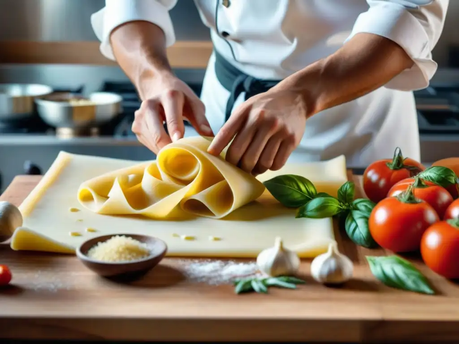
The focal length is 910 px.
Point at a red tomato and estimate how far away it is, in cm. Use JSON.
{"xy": [401, 222], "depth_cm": 105.0}
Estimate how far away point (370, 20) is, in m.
1.285
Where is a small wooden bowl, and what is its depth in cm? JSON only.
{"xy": [123, 266], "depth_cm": 97.7}
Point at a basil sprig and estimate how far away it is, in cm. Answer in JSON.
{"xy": [266, 283], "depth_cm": 99.5}
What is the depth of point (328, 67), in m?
1.258
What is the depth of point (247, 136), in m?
1.177
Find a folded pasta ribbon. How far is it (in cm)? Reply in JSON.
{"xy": [172, 185], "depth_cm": 121.6}
